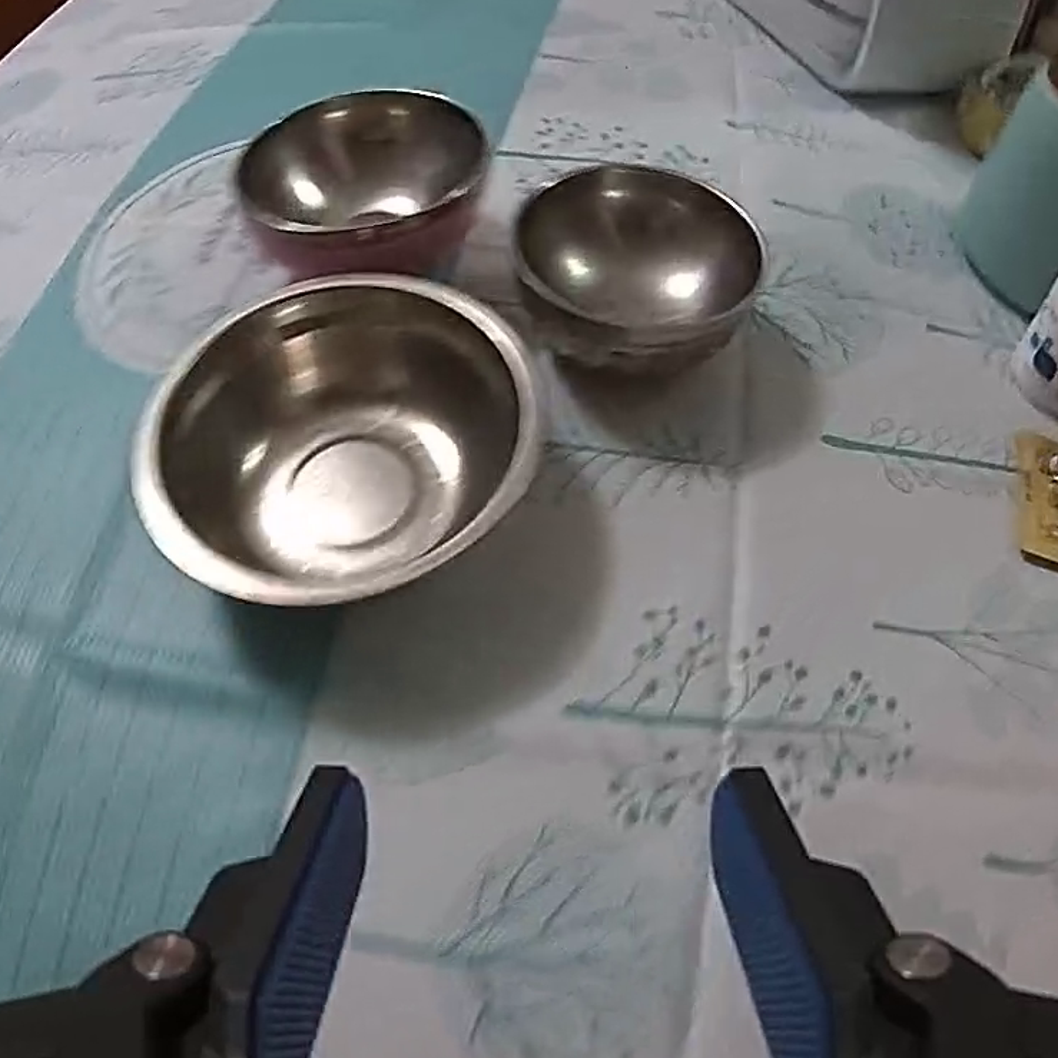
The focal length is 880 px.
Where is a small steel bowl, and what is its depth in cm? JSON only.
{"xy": [347, 430], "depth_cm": 35.9}
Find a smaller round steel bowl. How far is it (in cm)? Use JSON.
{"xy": [642, 268], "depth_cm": 37.8}
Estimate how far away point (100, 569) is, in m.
0.331
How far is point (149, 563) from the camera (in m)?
0.333
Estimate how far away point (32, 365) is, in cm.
38.6
